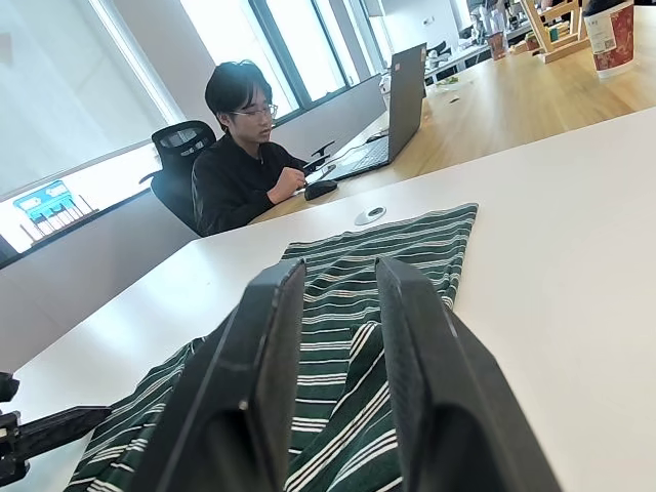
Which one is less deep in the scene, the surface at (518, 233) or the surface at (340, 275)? surface at (518, 233)
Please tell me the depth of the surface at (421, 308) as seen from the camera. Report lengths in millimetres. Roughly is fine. 69
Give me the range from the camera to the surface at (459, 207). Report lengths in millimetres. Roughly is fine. 382
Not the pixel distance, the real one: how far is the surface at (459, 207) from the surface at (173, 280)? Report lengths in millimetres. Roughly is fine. 620
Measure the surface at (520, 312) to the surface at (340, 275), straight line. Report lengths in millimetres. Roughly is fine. 203
